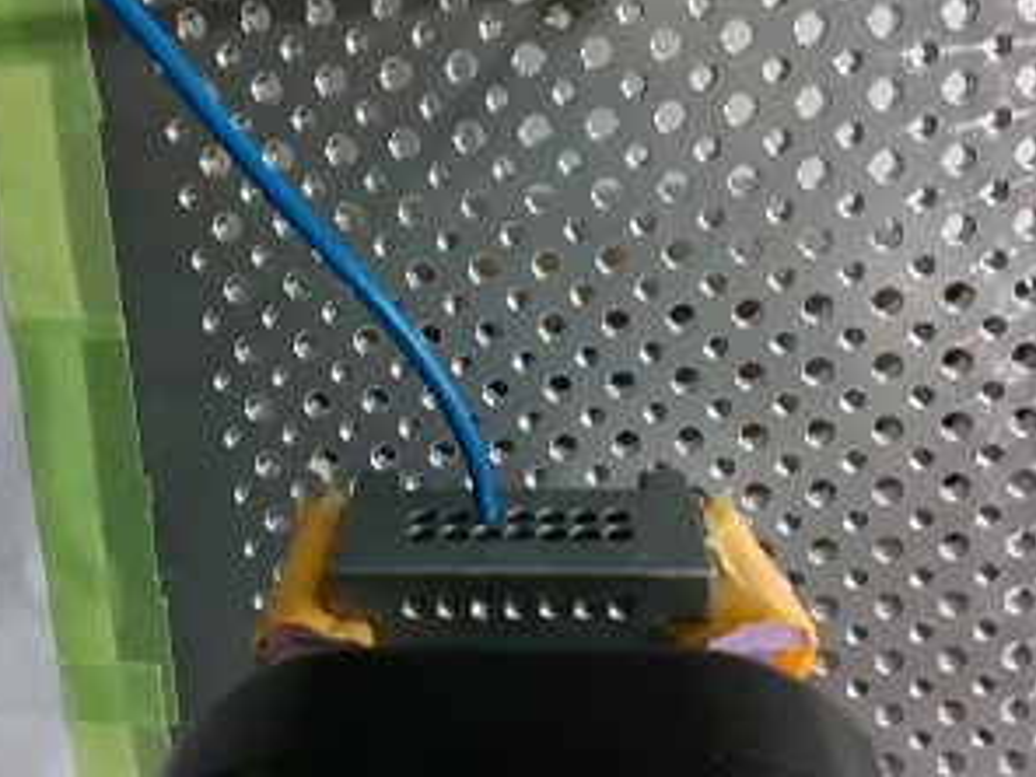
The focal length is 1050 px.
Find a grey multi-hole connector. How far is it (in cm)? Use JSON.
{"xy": [579, 575], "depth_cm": 11.0}
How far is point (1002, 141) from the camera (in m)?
0.301
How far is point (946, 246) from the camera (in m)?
0.311
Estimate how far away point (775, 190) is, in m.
0.312
